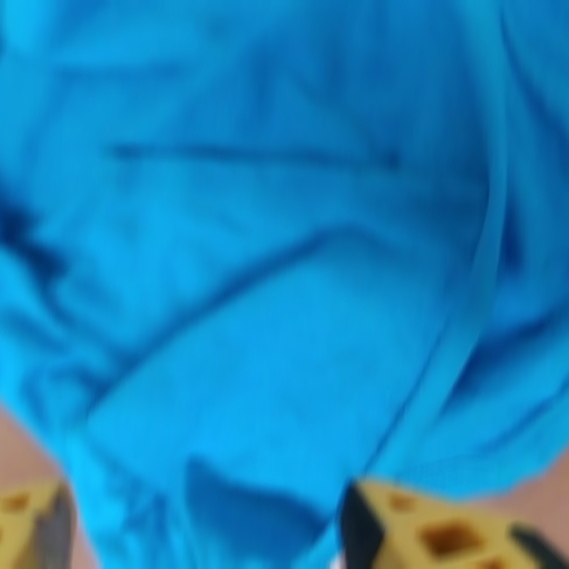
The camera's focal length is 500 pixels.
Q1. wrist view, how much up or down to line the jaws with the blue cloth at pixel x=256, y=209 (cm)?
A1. Should be 1.0 centimeters up.

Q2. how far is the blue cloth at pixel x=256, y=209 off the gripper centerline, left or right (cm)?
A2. My estimate is 1.2 centimeters to the right.

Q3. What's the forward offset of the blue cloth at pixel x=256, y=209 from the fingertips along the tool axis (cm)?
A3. The blue cloth at pixel x=256, y=209 is 12.1 centimeters ahead.

